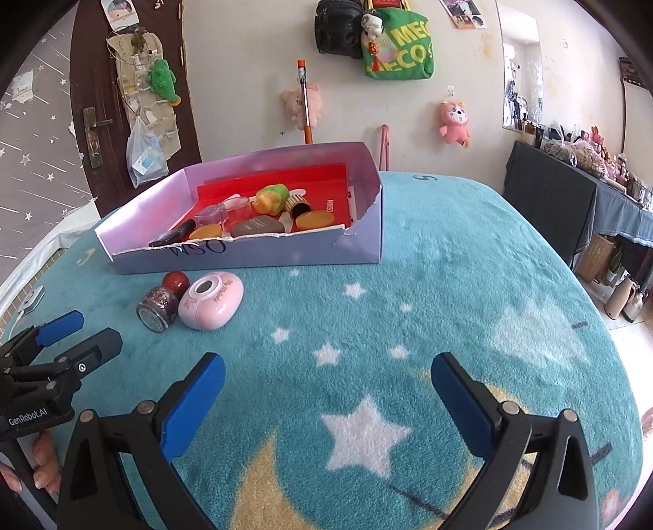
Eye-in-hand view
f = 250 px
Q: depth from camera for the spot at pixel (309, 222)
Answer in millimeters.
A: 231
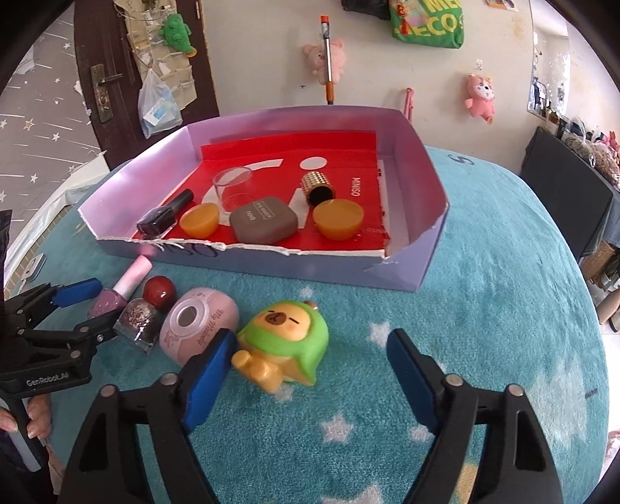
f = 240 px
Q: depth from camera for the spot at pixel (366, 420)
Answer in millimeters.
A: 97
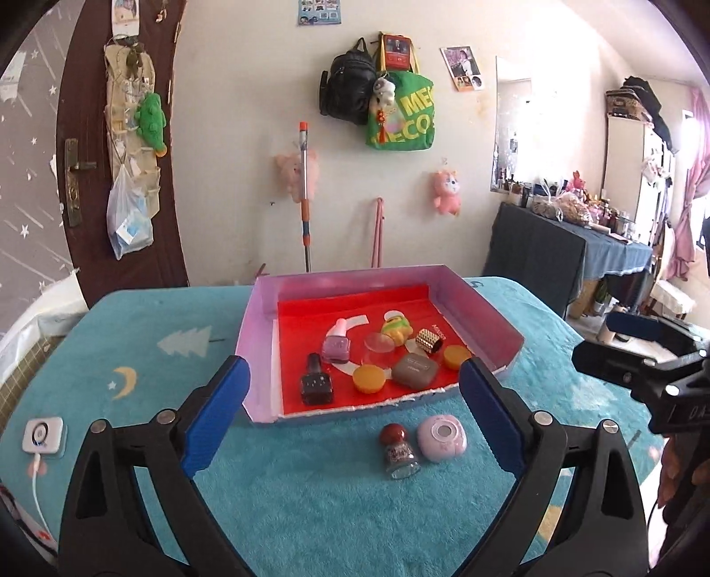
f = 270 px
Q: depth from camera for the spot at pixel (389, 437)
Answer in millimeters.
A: 218
